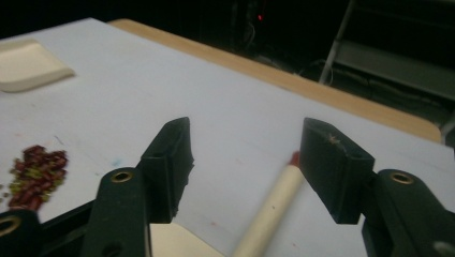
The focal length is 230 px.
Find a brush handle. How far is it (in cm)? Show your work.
Pixel: (258, 236)
Edge pixels: (260, 208), (280, 220)
Size in the image = √((280 − 260)² + (220 − 208)²) = 23 px
Physical size ≈ 2.2 cm
Depth = focal length × physical size / size in the image = 230 × 2.2 / 23 = 22.0 cm
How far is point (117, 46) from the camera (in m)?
0.49
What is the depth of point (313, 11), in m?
1.49
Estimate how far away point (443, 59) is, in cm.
122.9
